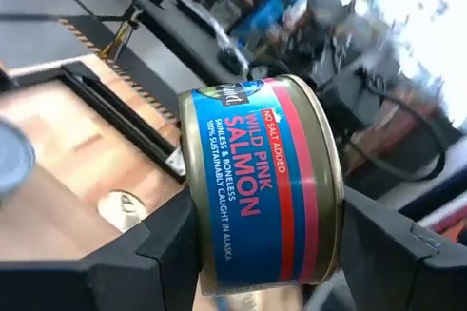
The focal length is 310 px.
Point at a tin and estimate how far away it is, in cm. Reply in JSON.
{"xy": [262, 162], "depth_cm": 8.7}
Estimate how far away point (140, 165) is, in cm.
64.4
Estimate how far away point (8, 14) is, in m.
1.98
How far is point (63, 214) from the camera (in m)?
0.29
